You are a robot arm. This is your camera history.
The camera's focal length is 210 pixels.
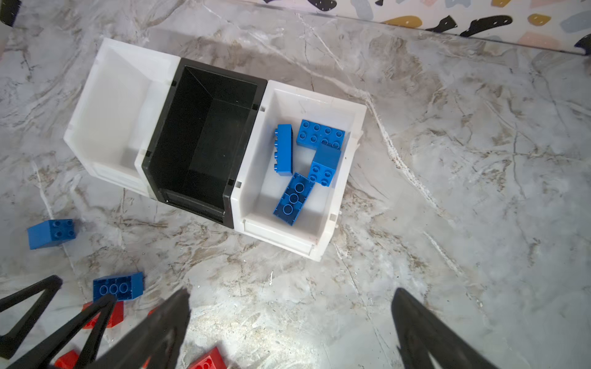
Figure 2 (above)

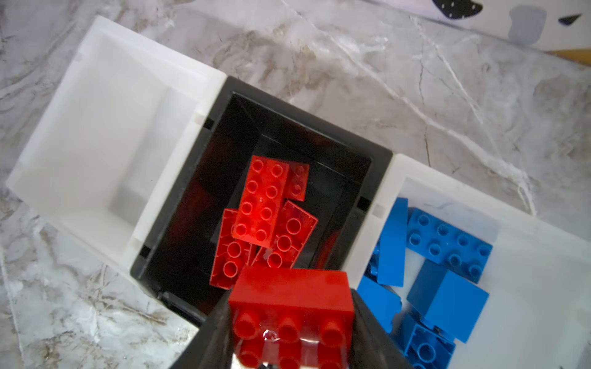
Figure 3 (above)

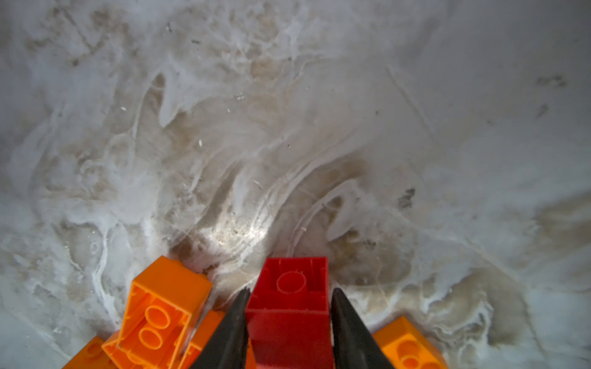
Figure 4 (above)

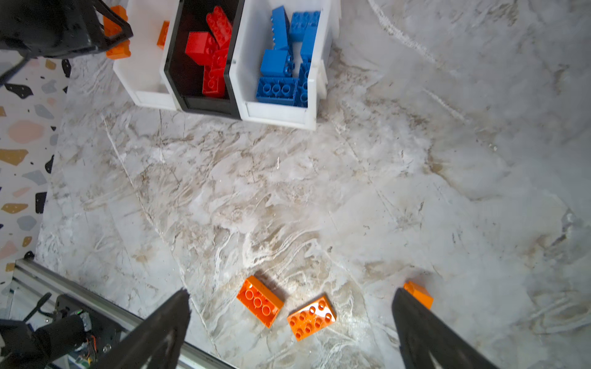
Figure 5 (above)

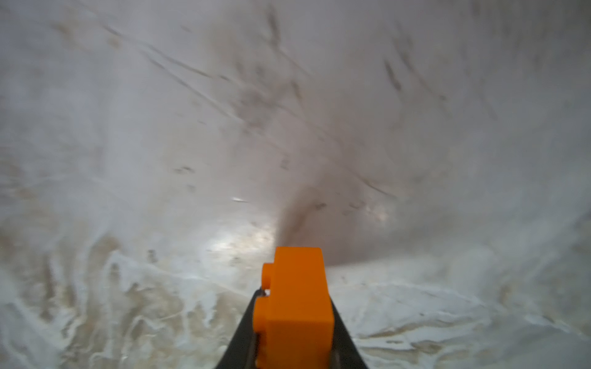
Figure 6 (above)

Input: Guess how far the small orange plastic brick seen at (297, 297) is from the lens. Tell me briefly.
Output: Close to 6.8 cm.
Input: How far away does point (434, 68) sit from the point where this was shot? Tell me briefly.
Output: 7.6 cm.
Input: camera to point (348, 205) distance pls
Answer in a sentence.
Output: I'd estimate 9.6 cm.
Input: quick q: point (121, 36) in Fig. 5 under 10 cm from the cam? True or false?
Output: False.
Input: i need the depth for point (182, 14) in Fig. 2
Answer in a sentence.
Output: I'd estimate 36.6 cm.
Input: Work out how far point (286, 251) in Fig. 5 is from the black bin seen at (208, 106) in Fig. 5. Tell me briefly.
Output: ~25.1 cm
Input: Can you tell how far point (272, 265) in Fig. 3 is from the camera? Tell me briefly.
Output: 17.2 cm or so.
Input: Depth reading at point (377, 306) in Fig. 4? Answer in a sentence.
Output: That's 10.6 cm.
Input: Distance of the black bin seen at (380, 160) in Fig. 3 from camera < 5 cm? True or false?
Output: False.
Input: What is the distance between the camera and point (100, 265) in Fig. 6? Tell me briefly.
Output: About 13.0 cm.
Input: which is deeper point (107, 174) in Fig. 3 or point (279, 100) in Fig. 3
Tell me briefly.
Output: Farther: point (107, 174) in Fig. 3
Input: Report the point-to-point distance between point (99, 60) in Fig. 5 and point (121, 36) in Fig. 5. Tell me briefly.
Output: About 33.1 cm.
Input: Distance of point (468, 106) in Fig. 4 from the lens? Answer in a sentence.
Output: Its depth is about 7.7 cm.
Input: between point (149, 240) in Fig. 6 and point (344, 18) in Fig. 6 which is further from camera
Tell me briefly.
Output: Point (149, 240) in Fig. 6, by depth.
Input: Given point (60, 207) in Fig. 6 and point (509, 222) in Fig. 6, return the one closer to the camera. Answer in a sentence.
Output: That would be point (509, 222) in Fig. 6.
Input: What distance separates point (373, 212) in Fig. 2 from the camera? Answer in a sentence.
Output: It's 29.3 cm away.
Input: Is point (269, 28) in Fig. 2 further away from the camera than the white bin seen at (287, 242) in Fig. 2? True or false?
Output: True.
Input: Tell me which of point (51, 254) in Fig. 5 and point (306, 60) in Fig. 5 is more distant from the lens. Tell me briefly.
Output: Probably point (51, 254) in Fig. 5.
